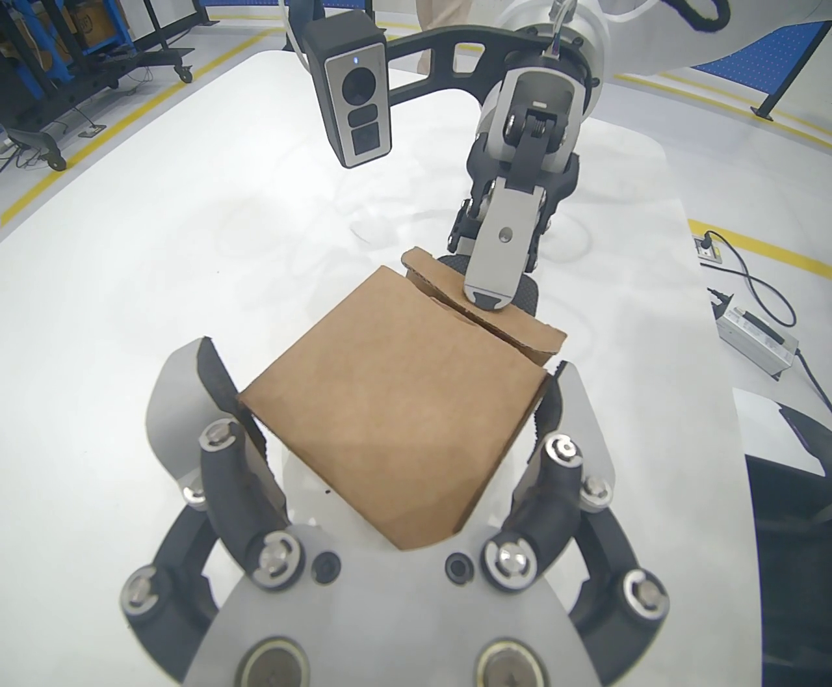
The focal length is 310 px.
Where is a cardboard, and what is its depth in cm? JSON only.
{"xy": [405, 397], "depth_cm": 10.5}
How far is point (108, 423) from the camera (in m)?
0.172
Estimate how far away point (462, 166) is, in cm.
31.7
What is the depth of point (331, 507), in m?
0.159
